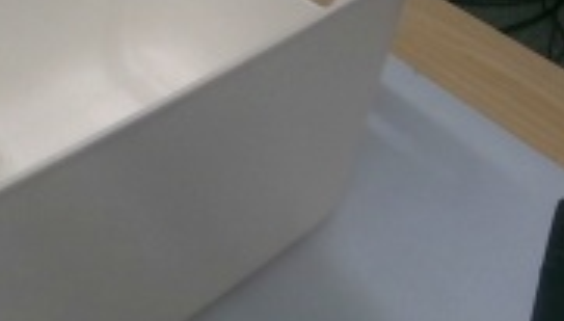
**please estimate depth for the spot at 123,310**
229 millimeters

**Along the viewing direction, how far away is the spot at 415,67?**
455 millimeters

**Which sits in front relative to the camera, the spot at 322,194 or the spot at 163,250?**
the spot at 163,250

